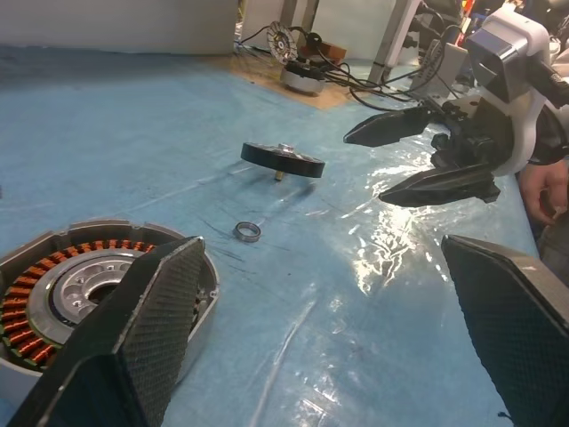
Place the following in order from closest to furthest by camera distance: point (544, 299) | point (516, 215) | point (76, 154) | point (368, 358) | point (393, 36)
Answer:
point (544, 299)
point (368, 358)
point (76, 154)
point (516, 215)
point (393, 36)

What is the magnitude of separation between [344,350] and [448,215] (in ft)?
0.817

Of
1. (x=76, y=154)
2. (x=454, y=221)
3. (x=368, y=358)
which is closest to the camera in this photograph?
(x=368, y=358)

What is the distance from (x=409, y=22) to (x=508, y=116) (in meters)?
0.791

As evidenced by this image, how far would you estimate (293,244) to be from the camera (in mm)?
271

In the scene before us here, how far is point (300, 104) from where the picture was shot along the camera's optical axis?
2.104ft

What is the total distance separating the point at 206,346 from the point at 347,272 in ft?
0.390

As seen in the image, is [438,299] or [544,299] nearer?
[544,299]

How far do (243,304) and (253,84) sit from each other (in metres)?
0.580

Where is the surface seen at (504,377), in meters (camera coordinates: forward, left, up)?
(0.074, -0.047, -0.035)

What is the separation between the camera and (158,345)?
0.072 metres

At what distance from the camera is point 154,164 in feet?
1.074

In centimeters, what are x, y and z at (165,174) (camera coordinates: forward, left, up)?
(31.4, 11.0, 3.8)

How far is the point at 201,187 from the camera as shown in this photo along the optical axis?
30.9cm

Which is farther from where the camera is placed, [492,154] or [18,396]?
[492,154]

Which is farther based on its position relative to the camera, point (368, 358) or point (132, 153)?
point (132, 153)

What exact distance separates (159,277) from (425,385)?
0.179 m

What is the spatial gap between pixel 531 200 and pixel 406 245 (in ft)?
0.700

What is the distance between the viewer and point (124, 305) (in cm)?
6.5

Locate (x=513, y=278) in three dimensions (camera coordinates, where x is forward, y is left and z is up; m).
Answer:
(0.071, -0.047, -0.013)

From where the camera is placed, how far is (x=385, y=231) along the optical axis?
321 millimetres

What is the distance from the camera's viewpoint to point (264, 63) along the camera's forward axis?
35.94 inches

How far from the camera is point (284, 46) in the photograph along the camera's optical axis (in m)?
0.786
